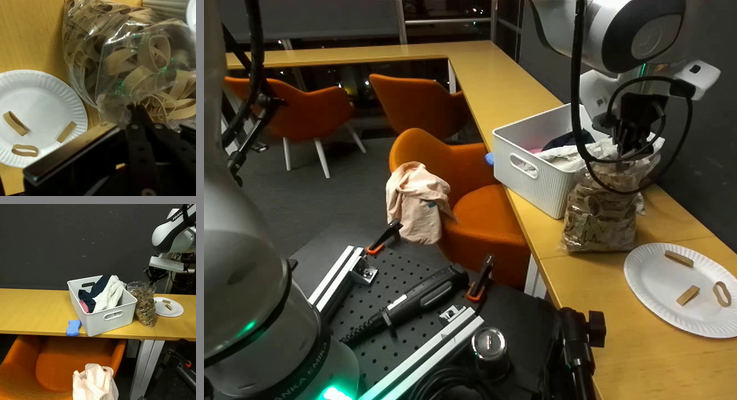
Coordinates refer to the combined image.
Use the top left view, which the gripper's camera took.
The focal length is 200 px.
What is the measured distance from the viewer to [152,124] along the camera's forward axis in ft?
0.41

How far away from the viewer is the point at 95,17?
248 millimetres

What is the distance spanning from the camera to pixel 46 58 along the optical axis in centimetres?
34.6

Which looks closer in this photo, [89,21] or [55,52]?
[89,21]

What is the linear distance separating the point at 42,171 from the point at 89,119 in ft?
1.07

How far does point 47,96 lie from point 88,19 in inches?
6.96

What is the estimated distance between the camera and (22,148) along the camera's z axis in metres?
0.42

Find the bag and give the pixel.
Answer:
(134, 56)

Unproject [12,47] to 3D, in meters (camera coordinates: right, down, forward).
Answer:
(-0.141, -0.083, 0.331)

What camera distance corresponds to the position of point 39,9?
1.017 feet

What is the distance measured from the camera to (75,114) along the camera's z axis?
39.6 centimetres

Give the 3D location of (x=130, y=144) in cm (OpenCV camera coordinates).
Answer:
(1.7, 2.3, 10.0)

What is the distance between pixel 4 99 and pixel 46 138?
115 millimetres

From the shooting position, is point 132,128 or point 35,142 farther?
point 35,142

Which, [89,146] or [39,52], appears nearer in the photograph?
[89,146]

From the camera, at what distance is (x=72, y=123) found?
40.5cm

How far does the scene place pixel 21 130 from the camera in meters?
0.39

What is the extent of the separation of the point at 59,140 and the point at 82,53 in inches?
9.02
